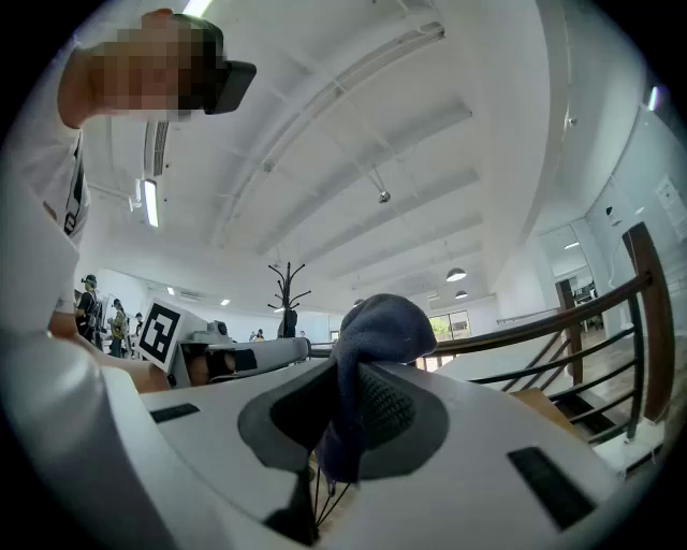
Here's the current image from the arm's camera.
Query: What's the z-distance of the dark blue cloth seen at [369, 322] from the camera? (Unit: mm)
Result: ~109 millimetres
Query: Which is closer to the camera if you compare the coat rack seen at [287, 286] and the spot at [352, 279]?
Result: The coat rack seen at [287, 286]
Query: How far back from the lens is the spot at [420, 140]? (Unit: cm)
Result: ~221.8 centimetres
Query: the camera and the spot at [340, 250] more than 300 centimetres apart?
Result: Yep
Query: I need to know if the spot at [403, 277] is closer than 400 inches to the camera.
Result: Yep
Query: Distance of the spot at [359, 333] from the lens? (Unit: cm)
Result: ~10.6 centimetres
